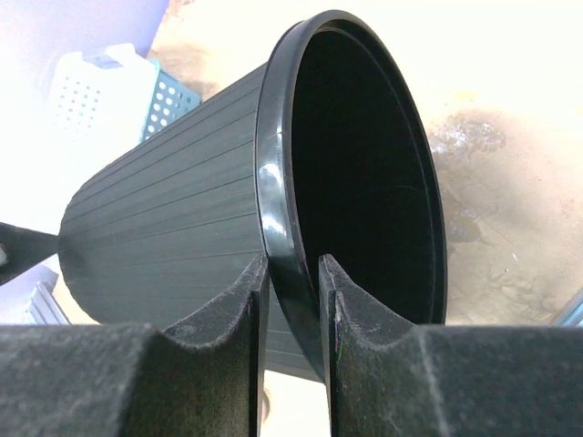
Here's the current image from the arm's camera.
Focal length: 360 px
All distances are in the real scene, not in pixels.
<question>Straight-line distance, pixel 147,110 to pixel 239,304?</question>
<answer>Just about 17.2 inches.</answer>
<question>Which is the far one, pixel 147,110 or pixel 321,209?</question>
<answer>Pixel 147,110, by depth.</answer>
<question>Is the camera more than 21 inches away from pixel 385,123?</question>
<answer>no</answer>
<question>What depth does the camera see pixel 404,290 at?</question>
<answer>It's roughly 10.2 inches from the lens.</answer>
